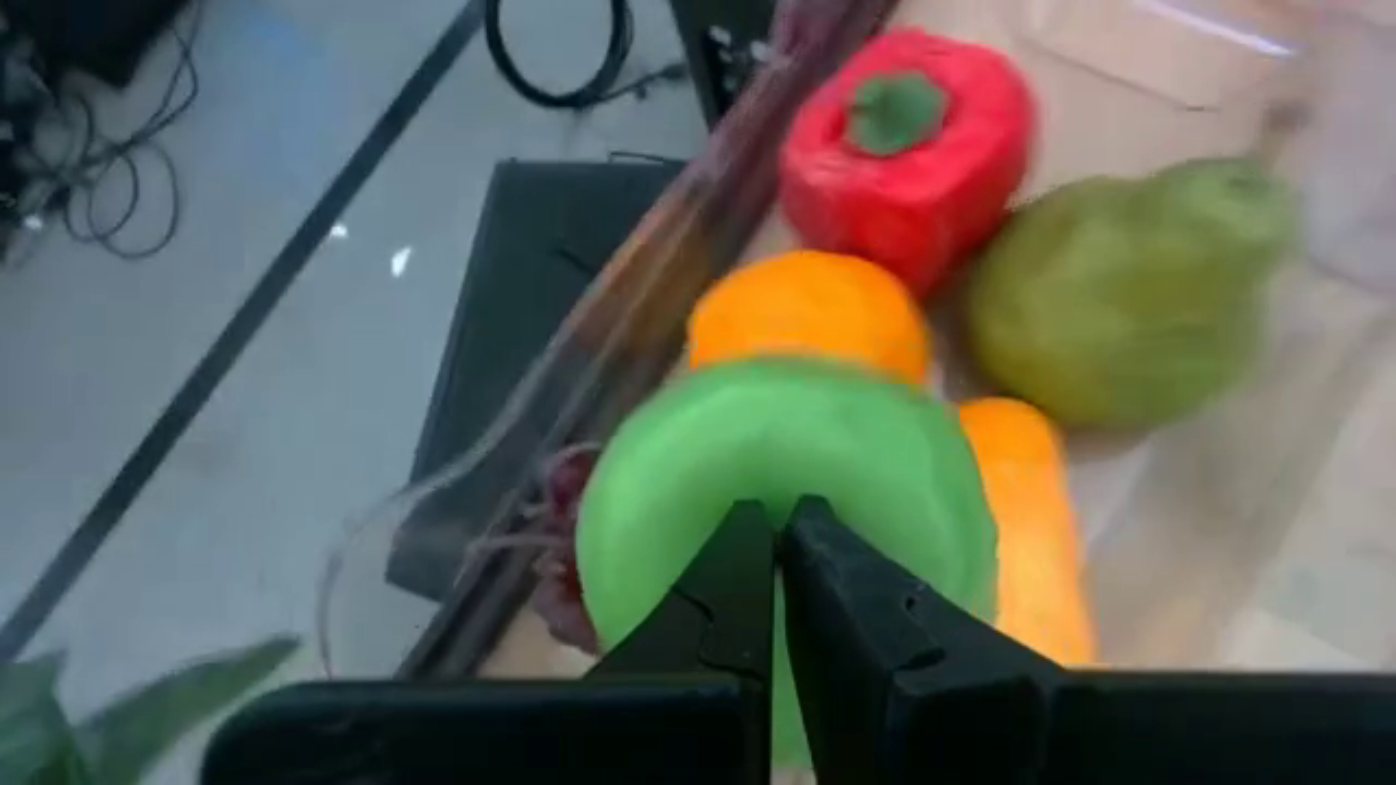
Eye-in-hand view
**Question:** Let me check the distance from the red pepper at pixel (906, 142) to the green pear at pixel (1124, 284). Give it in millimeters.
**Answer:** about 69 mm

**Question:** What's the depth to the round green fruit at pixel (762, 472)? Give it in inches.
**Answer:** about 4.4 in

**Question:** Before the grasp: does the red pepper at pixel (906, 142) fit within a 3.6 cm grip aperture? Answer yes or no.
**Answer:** no

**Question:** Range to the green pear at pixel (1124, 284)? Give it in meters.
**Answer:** about 0.183 m

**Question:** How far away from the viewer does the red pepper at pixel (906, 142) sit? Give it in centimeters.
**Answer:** about 19.5 cm

